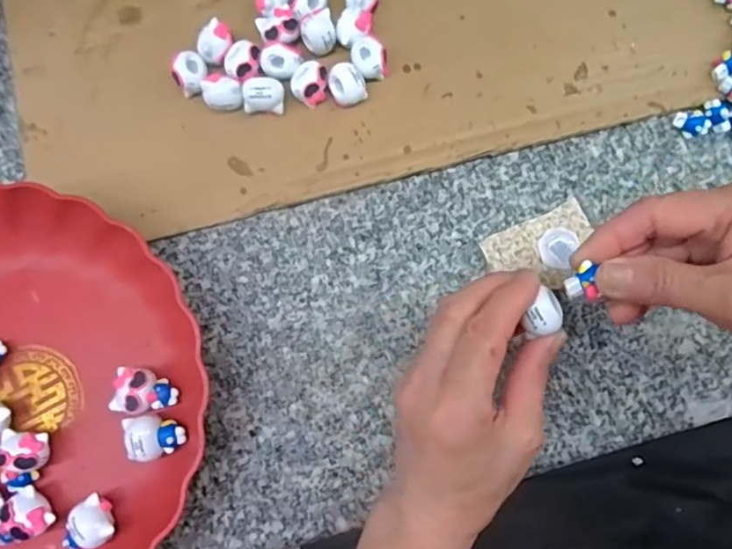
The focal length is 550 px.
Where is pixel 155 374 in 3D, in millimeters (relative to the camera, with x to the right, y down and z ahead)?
(-126, 60, 336)

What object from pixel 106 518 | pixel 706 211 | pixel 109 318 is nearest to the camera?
pixel 706 211

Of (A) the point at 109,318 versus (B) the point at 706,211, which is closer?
(B) the point at 706,211

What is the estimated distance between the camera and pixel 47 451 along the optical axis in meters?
0.329

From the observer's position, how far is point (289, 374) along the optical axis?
0.343m

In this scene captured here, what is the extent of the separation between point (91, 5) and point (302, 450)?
13.18 inches

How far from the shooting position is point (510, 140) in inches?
14.16

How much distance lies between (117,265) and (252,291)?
0.079 m

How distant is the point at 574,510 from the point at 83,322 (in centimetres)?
37.7

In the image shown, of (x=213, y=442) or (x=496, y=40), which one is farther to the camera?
(x=496, y=40)

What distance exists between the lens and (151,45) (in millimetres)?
385

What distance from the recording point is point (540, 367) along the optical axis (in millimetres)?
268

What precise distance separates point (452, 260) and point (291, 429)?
0.145m

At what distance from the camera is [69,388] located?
34.4 cm

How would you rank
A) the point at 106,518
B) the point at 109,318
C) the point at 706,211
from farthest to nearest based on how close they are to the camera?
the point at 109,318, the point at 106,518, the point at 706,211

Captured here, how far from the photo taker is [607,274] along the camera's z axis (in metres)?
0.243

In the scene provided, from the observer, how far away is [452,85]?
36.8 centimetres

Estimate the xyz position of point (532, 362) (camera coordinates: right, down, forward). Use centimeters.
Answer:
(8.2, 4.3, 26.8)

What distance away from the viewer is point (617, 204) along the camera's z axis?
356 mm

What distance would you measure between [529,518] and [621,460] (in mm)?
86

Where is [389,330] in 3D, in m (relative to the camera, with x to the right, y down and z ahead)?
(0.015, 0.035, 0.346)

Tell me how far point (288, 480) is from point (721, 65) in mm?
384
